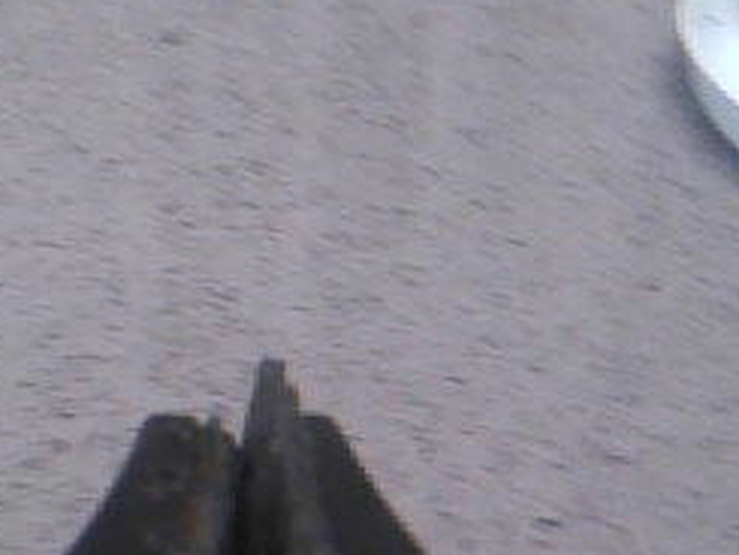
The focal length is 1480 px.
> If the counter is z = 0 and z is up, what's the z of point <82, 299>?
Its height is 0.0 cm.
